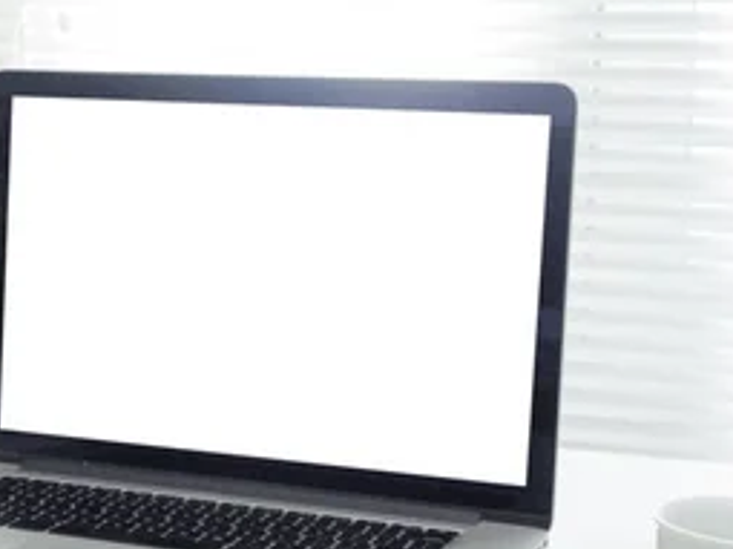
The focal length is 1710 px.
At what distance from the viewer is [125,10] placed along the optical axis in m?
2.01

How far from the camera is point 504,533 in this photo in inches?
42.4

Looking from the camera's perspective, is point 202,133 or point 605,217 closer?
point 202,133

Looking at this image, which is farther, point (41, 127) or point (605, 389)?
point (605, 389)

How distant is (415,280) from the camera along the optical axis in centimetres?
112

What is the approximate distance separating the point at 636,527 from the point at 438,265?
0.76ft

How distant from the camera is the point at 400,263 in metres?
1.13

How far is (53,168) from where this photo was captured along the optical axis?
1.20 metres

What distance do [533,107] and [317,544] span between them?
1.01ft

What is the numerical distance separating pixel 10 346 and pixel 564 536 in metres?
0.40

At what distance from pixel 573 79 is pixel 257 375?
865 mm

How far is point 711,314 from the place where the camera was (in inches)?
74.4

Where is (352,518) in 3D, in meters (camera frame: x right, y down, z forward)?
(-0.01, 0.15, 1.09)

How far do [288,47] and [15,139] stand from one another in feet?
2.59

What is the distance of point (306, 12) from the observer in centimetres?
195

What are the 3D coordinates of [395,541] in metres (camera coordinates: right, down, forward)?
(0.02, 0.16, 1.03)

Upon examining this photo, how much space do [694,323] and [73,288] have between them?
91cm

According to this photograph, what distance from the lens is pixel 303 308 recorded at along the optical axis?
1144mm

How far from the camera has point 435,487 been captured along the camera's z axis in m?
1.10

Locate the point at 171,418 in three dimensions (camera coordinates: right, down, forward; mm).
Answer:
(-133, 98, 1160)

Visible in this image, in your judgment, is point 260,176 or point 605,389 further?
point 605,389
